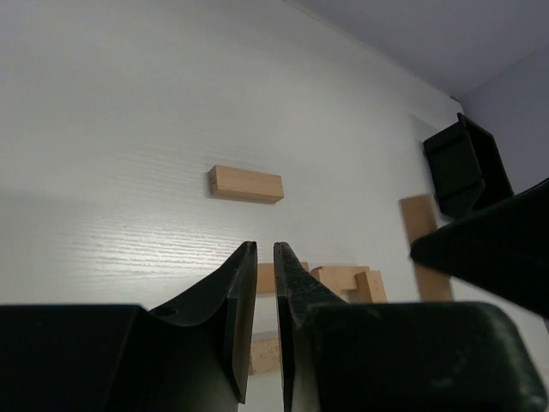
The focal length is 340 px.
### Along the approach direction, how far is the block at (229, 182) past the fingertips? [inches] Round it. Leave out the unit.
5

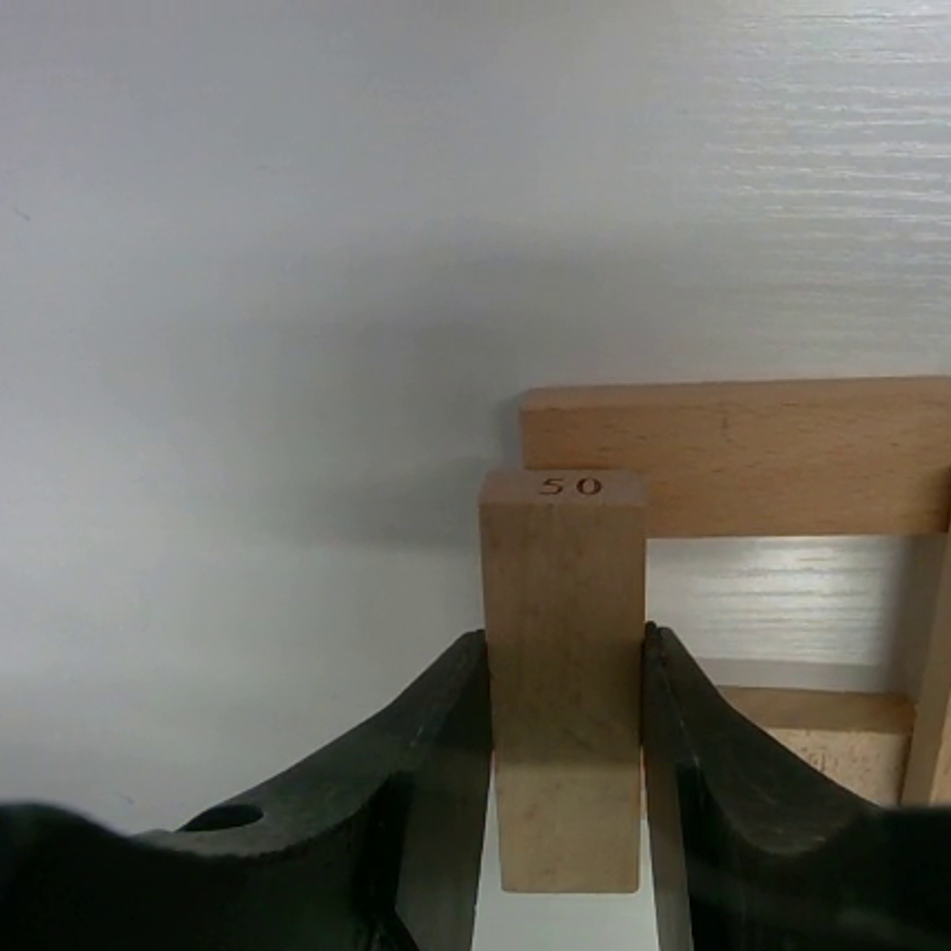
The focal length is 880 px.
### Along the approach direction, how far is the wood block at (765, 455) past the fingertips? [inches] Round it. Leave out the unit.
1

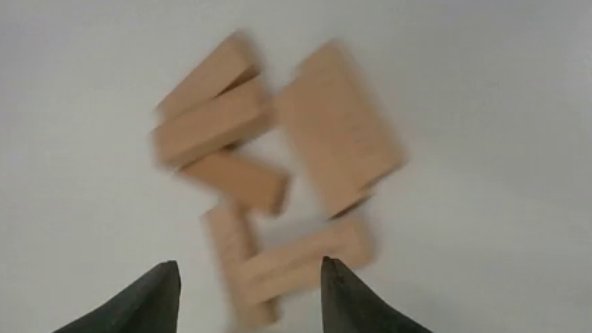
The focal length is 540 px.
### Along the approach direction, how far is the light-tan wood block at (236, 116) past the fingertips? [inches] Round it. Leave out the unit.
6

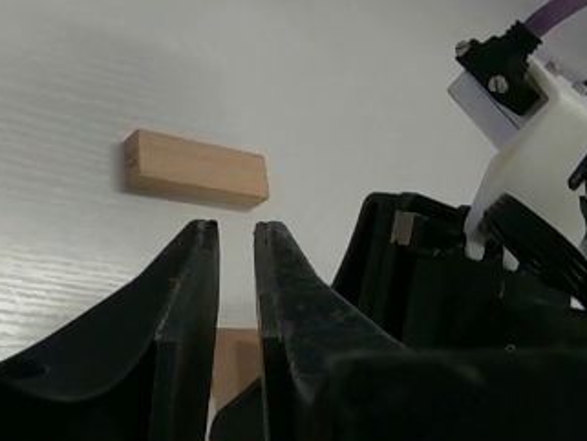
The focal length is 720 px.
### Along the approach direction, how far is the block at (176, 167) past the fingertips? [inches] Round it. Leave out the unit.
5

